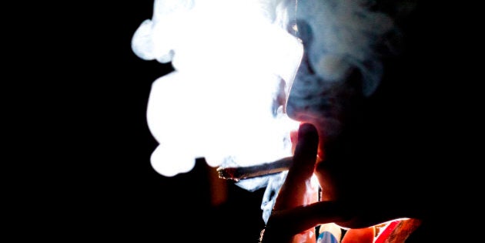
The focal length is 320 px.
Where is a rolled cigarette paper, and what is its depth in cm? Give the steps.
Pixel: (255, 170)
Edges: (219, 176), (292, 161)
Size in pixels = sqrt((292 - 219)^2 + (176 - 161)^2) = 75 px
Real size ≈ 5.5 cm
Distance = focal length * real size / size in pixels = 320 * 5.5 / 75 = 23.5 cm
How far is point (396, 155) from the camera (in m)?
0.206
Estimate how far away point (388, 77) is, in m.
0.209
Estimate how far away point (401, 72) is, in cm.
20.4
